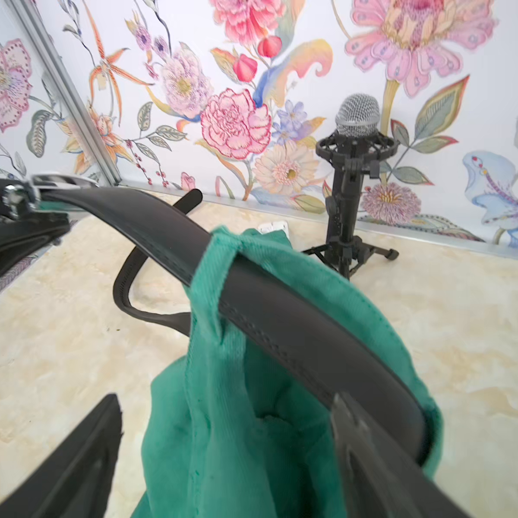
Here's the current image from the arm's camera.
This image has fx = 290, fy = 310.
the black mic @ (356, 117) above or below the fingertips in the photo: above
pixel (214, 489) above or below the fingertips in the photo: below
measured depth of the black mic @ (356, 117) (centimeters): 34.3
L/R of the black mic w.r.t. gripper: right
